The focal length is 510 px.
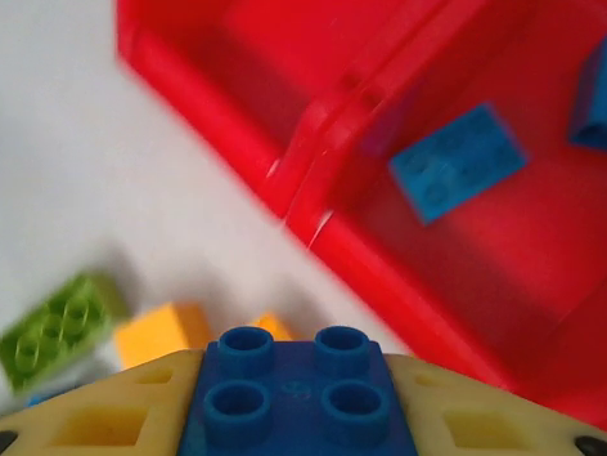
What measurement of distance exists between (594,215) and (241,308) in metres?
0.164

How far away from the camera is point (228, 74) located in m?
0.259

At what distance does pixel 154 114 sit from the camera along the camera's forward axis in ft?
0.882

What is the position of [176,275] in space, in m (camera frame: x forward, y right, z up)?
(0.257, -0.064, -0.024)

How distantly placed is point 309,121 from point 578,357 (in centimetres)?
12.0

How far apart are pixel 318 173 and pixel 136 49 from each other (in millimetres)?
114

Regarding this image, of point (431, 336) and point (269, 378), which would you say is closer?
point (269, 378)

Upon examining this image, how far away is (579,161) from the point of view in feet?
0.725

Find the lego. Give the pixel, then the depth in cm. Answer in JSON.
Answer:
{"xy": [297, 424], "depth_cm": 7.2}

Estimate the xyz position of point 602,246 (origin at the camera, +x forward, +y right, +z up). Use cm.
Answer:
(21.6, 12.6, -0.8)

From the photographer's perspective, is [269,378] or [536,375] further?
[536,375]

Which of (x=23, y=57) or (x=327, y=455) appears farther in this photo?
(x=23, y=57)

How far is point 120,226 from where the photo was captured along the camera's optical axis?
10.47 inches

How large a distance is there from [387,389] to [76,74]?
0.273 meters

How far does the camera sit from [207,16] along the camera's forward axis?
0.826 ft

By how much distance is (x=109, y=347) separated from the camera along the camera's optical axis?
260 mm

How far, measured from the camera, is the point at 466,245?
0.744 ft

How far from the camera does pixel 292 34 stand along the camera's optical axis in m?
0.256
